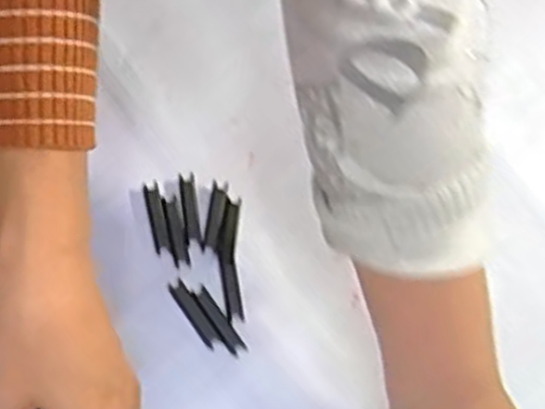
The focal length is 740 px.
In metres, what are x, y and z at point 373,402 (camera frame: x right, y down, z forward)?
(0.056, 0.119, 0.469)

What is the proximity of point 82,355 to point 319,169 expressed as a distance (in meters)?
0.146

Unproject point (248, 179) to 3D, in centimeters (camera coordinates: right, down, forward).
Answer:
(-1.8, -1.6, 49.1)

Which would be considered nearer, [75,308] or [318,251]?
[75,308]

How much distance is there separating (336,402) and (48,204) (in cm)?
25.4

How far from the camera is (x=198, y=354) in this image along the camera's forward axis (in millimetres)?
448

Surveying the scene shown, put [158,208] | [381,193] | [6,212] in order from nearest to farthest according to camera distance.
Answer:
[6,212]
[381,193]
[158,208]

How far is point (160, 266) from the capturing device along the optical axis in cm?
45.9

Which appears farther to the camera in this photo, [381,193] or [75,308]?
[381,193]

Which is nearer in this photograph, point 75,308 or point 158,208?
point 75,308

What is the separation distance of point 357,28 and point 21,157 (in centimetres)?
14.1

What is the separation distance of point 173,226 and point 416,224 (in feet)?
0.539

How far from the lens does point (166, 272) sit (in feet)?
1.501

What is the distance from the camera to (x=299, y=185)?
1.632ft

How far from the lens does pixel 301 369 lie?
1.518 feet

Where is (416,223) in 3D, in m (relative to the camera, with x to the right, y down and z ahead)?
(0.059, 0.009, 0.355)

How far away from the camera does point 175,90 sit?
0.496 m

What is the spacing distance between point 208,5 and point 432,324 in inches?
10.09

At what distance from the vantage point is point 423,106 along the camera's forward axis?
1.088 ft

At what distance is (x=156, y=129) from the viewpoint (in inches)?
18.98

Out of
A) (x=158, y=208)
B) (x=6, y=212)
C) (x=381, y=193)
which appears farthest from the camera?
(x=158, y=208)

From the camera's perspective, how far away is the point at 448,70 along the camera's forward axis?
12.93 inches

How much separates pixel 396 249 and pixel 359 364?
133 mm
